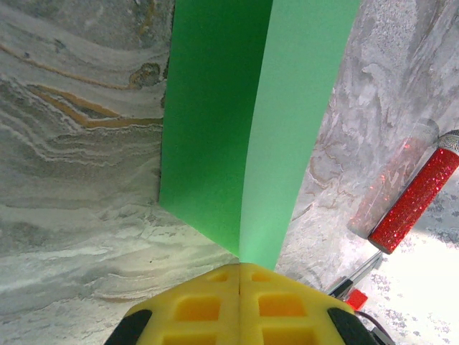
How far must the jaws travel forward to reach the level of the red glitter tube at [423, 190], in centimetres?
31
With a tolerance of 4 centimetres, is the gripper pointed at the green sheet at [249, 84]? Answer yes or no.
No
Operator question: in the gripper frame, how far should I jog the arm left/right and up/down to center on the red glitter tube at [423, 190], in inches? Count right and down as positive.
11, 5
